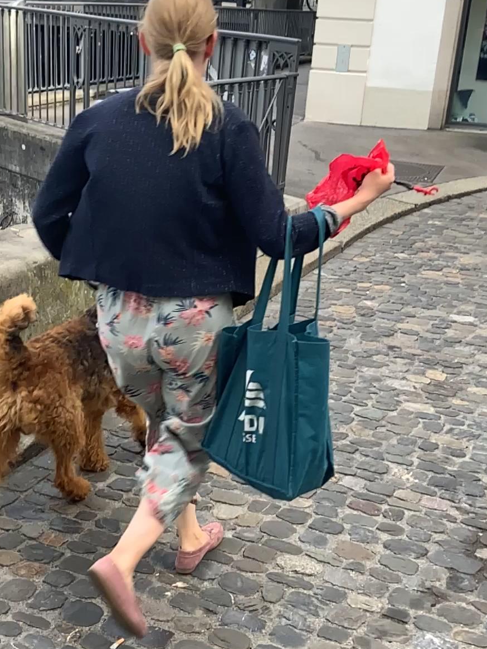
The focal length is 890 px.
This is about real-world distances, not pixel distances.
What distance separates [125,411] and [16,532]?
2.14 feet

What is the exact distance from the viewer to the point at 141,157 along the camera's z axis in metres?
1.94

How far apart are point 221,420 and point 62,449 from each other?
79 cm

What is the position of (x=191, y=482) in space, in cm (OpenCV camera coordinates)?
(-16, 48, 269)

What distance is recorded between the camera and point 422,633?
2268 millimetres

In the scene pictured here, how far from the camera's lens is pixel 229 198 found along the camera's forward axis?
1988mm

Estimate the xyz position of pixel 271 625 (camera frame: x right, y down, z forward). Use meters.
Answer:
(0.07, 0.78, 2.28)

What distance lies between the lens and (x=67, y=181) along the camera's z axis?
200 cm

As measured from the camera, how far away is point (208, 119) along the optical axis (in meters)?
1.94

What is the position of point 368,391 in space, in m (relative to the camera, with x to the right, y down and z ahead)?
(0.52, 0.28, 3.78)

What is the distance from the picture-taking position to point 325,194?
2055 mm

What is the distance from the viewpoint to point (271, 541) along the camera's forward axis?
104 inches

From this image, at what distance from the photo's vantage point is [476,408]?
11.9 ft

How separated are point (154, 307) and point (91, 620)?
0.89 meters

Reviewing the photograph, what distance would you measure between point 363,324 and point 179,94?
2.82 metres

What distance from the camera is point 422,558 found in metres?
2.60
